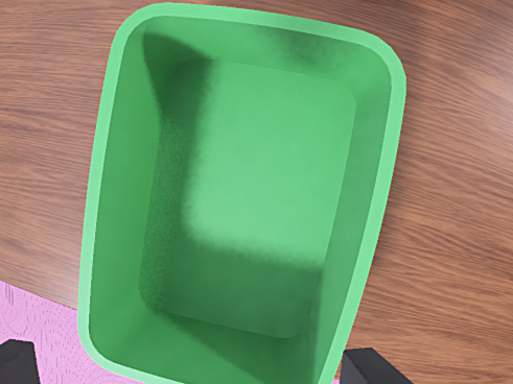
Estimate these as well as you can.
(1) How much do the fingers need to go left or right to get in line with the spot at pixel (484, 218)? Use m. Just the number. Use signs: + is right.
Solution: +0.209
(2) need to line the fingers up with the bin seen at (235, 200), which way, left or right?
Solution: right
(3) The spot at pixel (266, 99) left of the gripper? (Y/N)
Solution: N
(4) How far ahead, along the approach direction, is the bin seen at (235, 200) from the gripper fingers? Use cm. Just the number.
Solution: 16.4
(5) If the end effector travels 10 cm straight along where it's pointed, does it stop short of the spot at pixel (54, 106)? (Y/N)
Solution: Y
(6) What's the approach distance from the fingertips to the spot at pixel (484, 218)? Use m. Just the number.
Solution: 0.139
